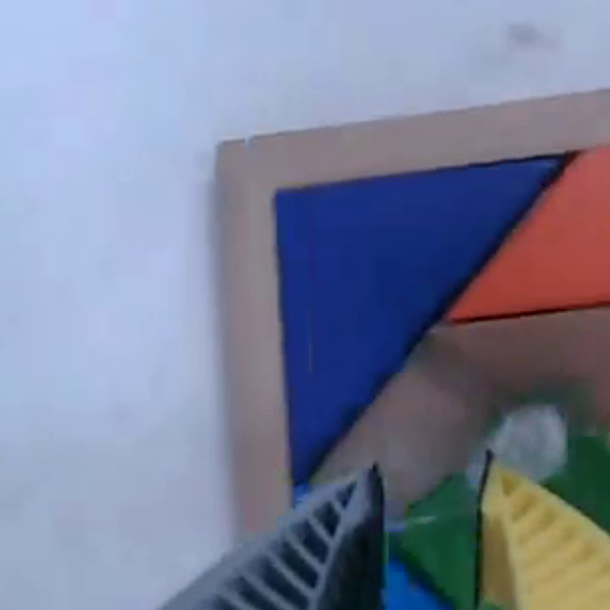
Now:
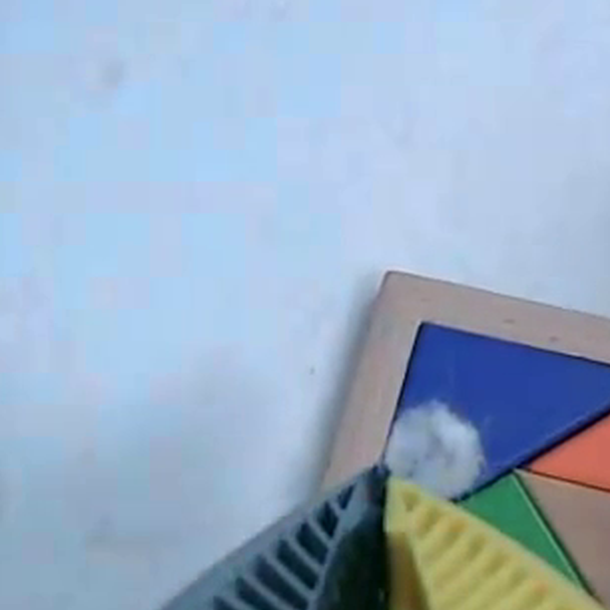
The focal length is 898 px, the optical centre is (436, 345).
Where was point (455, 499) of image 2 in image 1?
[377, 385]
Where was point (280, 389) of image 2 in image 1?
[155, 319]
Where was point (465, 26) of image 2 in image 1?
out of view
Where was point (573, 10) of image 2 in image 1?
out of view
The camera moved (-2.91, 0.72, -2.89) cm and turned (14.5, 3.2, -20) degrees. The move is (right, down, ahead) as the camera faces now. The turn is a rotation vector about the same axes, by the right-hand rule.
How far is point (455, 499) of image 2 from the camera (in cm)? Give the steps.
In image 1: (377, 385)
Lens distortion: small
Without the rotation = (377, 385) rotated by (-14.5, -3.2, 20) degrees = (272, 583)
Parallax in x = 272 − 455 = -183 px
Pixels from centre = 272 − 436 = -164 px
Depth = (focal length × move right − pixels from centre × move ahead) ÷ parallax = (898 × (-2.91) − (-164) × (-2.89)) ÷ (-183) = (-2613.18 − 473.96) ÷ (-183) = -3087.14 ÷ (-183) = 16.9 cm
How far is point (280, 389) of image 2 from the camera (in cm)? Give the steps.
In image 1: (155, 319)
Lens distortion: small
Without the rotation = (155, 319) rotated by (-14.5, -3.2, 20) degrees = (83, 439)
Parallax in x = 83 − 280 = -197 px
Pixels from centre = 83 − 436 = -353 px
Depth = (focal length × move right − pixels from centre × move ahead) ÷ parallax = (898 × (-2.91) − (-353) × (-2.89)) ÷ (-197) = (-2613.18 − 1020.17) ÷ (-197) = -3633.35 ÷ (-197) = 18.4 cm
